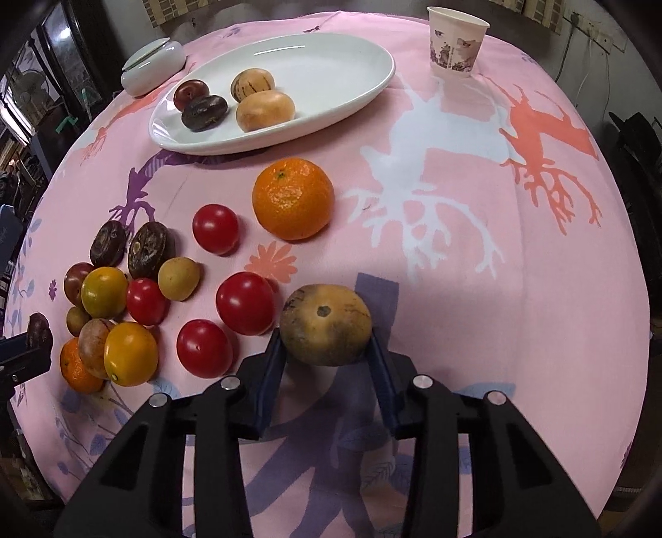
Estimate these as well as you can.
- Measure the straight-line distance from the spot at pixel (189, 255) to the spot at pixel (341, 375). Measure in cm. Digits only.
= 12.4
- So how far away from us is the spot at pixel (466, 404) in this picture, in cm? Digits only.
= 6.8
- The spot at pixel (335, 449) or the spot at pixel (189, 255), which one's closer?
= spot at pixel (335, 449)
- Which one is farther, camera-wise: the spot at pixel (228, 412) or the spot at pixel (233, 192)?
= spot at pixel (233, 192)
- Need depth of the spot at pixel (469, 312) from the camera. Measure in cm. Digits only.
= 12.3
- Roughly how far is the spot at pixel (335, 449) from the spot at pixel (233, 192) in the actual scene, in cm? Digits only.
= 17.6
- How far away does the spot at pixel (341, 375) sit from the point where this was shot, in cm? Digits only.
= 12.2
- Kindly provide the distance between the spot at pixel (228, 412) and the spot at pixel (469, 312). Measure in cm. Digits only.
= 12.4
